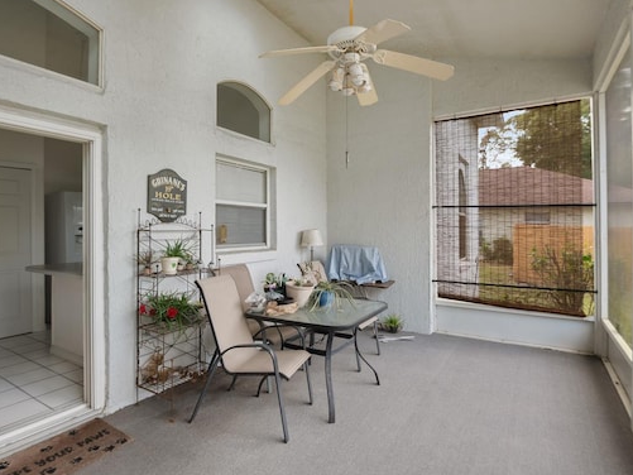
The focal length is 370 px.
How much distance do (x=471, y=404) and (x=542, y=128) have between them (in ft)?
10.8

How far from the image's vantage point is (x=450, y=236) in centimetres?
483

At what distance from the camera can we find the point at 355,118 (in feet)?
17.4

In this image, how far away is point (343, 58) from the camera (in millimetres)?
2346

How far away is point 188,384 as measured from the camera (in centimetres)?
325

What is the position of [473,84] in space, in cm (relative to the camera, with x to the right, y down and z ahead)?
(197, -193, 461)

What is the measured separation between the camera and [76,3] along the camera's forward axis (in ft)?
8.29

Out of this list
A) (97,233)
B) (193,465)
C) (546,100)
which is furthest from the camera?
(546,100)

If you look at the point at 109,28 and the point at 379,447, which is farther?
the point at 109,28

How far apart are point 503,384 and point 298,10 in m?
4.50

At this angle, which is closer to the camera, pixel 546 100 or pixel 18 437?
pixel 18 437

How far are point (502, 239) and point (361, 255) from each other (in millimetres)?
1782

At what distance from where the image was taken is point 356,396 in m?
3.04

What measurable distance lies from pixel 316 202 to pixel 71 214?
3.36 meters

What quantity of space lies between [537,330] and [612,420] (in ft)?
5.80

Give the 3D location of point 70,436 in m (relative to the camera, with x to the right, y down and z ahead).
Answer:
(-1.63, 1.32, 2.43)

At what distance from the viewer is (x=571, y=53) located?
3.96 meters

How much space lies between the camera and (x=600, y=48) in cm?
351

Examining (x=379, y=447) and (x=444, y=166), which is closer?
(x=379, y=447)

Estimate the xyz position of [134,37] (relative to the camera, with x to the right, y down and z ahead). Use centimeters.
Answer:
(-144, -159, 290)

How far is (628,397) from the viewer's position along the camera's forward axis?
2.93m

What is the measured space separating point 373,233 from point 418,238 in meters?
0.65

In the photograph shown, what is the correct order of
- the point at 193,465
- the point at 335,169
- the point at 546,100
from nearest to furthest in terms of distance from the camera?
the point at 193,465 → the point at 546,100 → the point at 335,169
